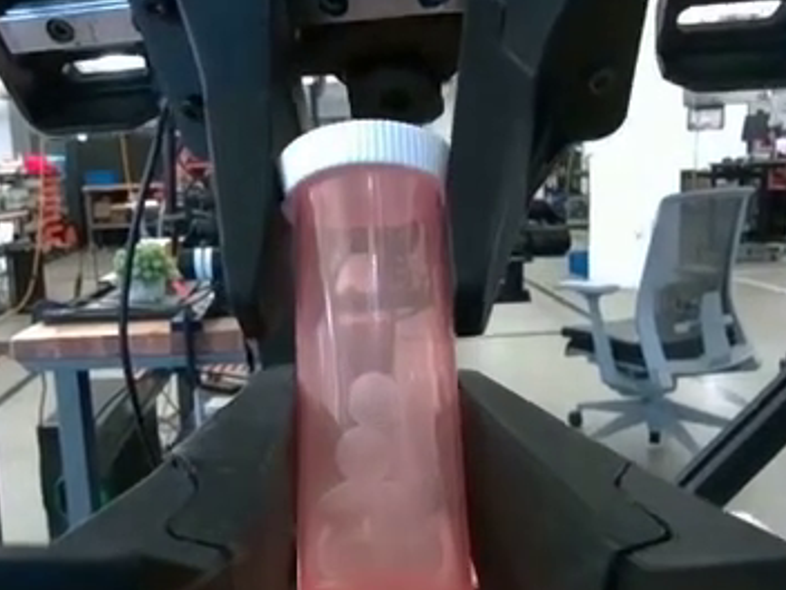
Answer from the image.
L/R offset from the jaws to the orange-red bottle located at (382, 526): left 2 millimeters
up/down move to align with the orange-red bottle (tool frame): down 4 millimeters
